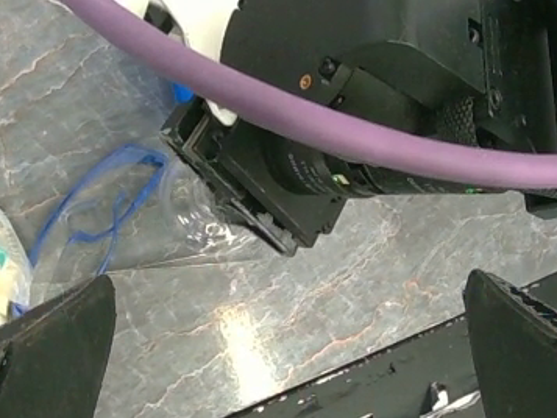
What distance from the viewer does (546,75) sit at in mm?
199

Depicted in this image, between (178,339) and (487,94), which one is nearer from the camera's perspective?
(487,94)

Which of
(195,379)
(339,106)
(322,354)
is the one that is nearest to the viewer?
(339,106)

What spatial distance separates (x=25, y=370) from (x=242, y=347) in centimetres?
35.1

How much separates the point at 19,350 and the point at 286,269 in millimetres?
373

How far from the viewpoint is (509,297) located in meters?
0.121

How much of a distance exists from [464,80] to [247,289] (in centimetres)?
31.1

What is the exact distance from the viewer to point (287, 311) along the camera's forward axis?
1.516 feet

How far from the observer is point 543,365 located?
101 mm

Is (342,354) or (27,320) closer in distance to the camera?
(27,320)

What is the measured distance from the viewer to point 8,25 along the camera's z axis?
0.436 metres

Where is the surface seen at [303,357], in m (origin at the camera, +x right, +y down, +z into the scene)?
(0.019, 0.112, 0.459)

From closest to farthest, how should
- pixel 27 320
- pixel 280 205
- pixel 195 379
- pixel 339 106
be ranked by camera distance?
pixel 27 320, pixel 339 106, pixel 280 205, pixel 195 379

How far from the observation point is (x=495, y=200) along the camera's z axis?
0.553m

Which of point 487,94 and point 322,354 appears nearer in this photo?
point 487,94

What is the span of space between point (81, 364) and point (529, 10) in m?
0.180

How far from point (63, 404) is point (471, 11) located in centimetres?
15.0

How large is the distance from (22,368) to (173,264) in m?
0.342

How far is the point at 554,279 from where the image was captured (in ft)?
1.830

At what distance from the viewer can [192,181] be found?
457 mm

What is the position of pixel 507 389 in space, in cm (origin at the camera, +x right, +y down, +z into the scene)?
(4.5, 3.5, 11.8)

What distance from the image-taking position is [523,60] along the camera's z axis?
0.646 ft

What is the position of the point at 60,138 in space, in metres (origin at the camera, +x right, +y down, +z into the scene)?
(-0.152, -0.049, 0.431)
